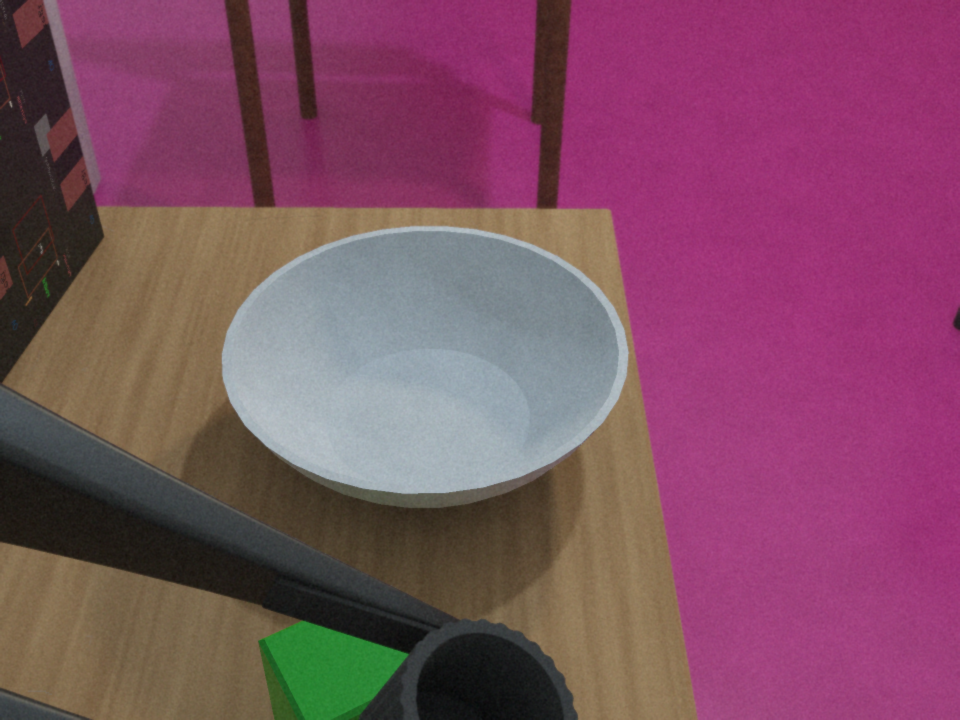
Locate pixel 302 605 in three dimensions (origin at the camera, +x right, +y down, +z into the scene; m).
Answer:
(-0.030, 0.042, 0.191)

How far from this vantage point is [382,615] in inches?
7.50

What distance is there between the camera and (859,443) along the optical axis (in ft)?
4.227

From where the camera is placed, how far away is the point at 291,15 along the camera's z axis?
171.2cm

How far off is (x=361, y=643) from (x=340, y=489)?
2.39 inches

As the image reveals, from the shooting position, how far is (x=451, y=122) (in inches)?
71.88

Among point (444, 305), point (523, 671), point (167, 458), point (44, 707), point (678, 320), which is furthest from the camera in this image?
point (678, 320)

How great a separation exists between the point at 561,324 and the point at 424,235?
6.2 cm

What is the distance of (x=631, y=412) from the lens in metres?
0.396

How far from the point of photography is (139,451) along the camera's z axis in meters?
0.379

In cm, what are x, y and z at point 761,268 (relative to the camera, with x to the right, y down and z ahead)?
(38.9, -12.6, 153.8)

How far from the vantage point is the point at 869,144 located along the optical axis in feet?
5.871

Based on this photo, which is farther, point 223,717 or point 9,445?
point 223,717

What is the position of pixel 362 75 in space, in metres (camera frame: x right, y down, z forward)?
(-0.205, -0.496, 1.943)

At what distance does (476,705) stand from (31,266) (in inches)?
11.28

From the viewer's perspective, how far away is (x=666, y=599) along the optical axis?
336 millimetres

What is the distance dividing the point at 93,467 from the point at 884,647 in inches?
41.17

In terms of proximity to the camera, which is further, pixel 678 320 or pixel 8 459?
pixel 678 320

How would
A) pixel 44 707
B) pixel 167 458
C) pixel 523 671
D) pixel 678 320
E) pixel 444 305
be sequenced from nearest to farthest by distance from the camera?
pixel 44 707 < pixel 523 671 < pixel 167 458 < pixel 444 305 < pixel 678 320

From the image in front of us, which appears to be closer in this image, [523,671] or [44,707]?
[44,707]

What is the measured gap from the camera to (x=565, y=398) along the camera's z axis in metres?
0.380

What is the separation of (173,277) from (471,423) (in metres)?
0.149
